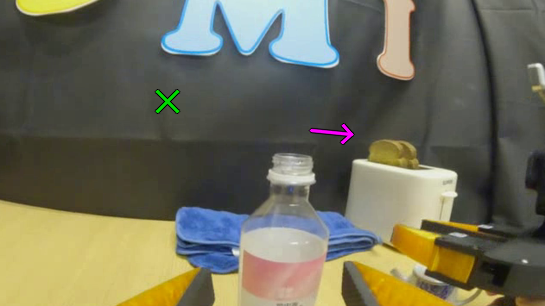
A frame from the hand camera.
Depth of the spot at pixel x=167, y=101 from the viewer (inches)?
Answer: Looks like 19.3 in.
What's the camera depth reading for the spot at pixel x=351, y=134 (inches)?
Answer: Around 23.7 in.
